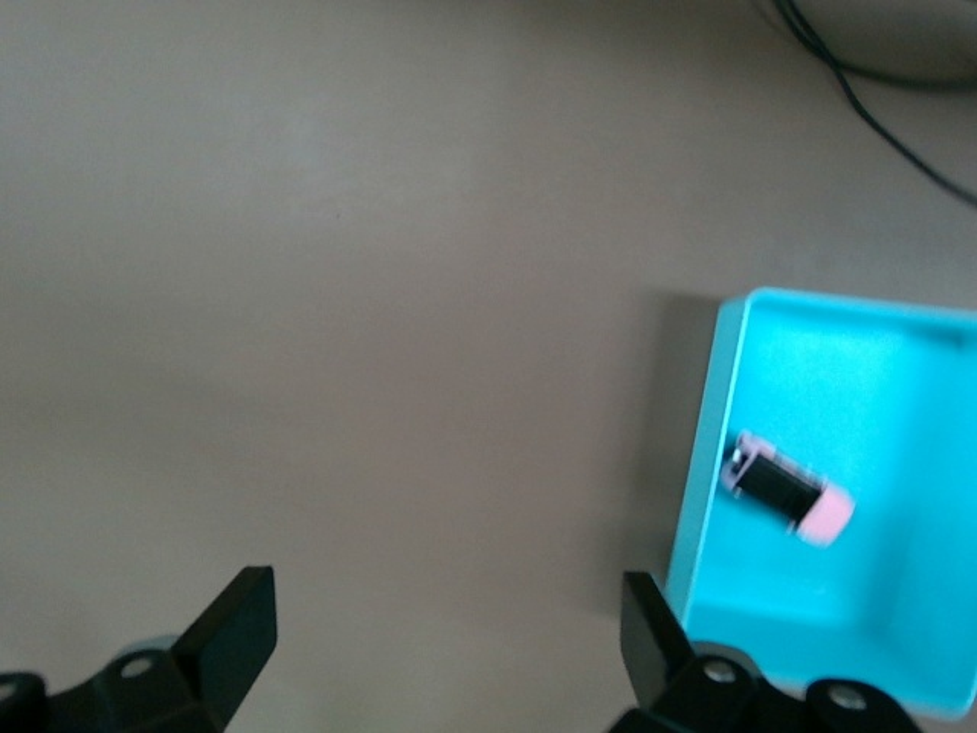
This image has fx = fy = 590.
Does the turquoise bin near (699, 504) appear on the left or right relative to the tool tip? right
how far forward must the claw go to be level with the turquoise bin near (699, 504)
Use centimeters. roughly 34.0 centimeters
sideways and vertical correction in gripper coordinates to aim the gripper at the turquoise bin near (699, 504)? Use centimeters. right: 19.5 centimeters, then down: 9.9 centimeters
